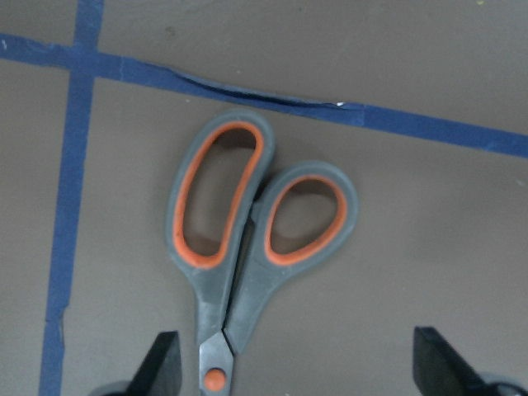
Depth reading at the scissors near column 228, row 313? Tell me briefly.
Its depth is about 171 mm.
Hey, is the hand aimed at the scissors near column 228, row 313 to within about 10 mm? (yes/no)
no
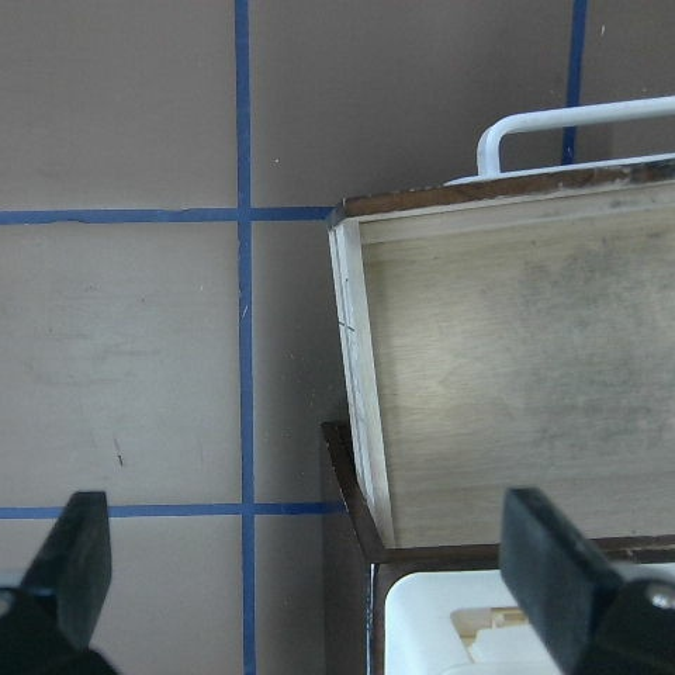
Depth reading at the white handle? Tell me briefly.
Its depth is about 344 mm.
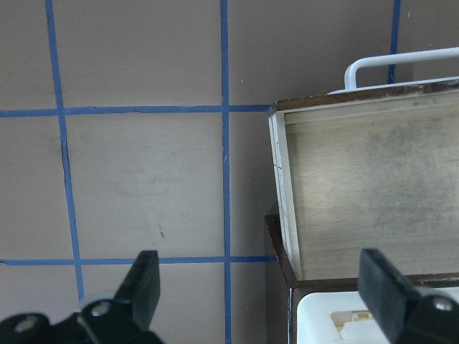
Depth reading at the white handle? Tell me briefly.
Its depth is about 342 mm.
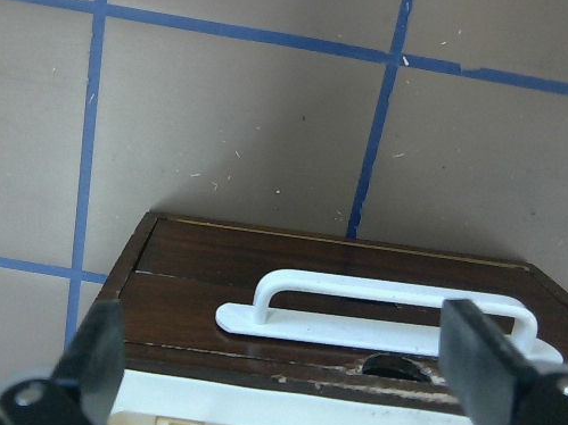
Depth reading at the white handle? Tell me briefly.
Its depth is about 314 mm.
